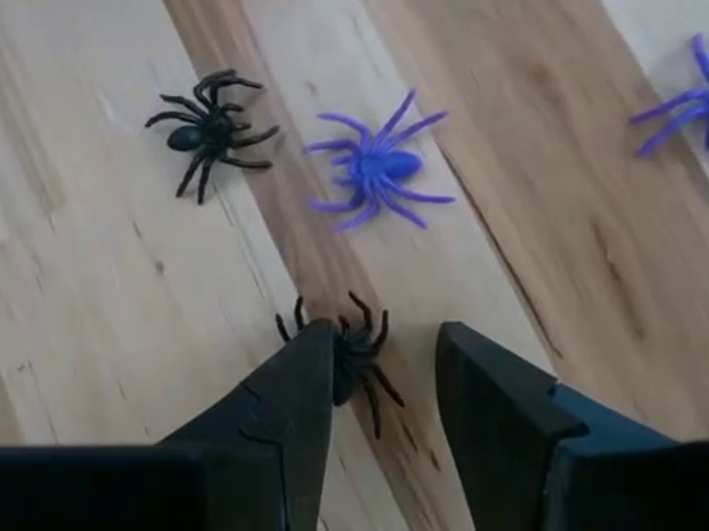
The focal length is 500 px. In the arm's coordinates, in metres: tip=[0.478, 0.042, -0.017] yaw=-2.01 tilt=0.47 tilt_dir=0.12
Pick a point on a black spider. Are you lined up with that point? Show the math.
Black spider: at (349, 356)
Spot straight below the gripper: (390, 341)
Error right in the picture ≈ -0.006 m
Error up in the picture ≈ -0.002 m
Picture right, in the arm's axes = (cos(yaw), sin(yaw)) = (cos(-2.01), sin(-2.01)) = (-0.425, -0.905)
Picture up, in the arm's axes = (-sin(yaw), cos(yaw)) = (0.905, -0.425)
Move = error right · picture right + error up · picture up = -0.006 · (-0.425, -0.905) + (-0.002) · (0.905, -0.425) = (0.001, 0.006) m
New position = tip + move = (0.478, 0.042) + (0.001, 0.006) = (0.479, 0.048) m
Distance to move = √(0.001² + 0.006²) = 0.006 m
Lined up (within 0.02 m)? 0.006 < 0.02, so yes
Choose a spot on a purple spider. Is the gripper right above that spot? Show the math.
Purple spider: at (375, 165)
Spot straight below the gripper: (390, 341)
Error right in the picture ≈ 0.000 m
Error up in the picture ≈ 0.036 m
Picture right, in the arm's axes = (cos(yaw), sin(yaw)) = (cos(-2.01), sin(-2.01)) = (-0.425, -0.905)
Picture up, in the arm's axes = (-sin(yaw), cos(yaw)) = (0.905, -0.425)
Move = error right · picture right + error up · picture up = 0.000 · (-0.425, -0.905) + 0.036 · (0.905, -0.425) = (0.033, -0.015) m
New position = tip + move = (0.478, 0.042) + (0.033, -0.015) = (0.511, 0.027) m
Distance to move = √(0.033² + (-0.015)²) = 0.036 m
Lined up (within 0.02 m)? 0.036 ≥ 0.02, so no
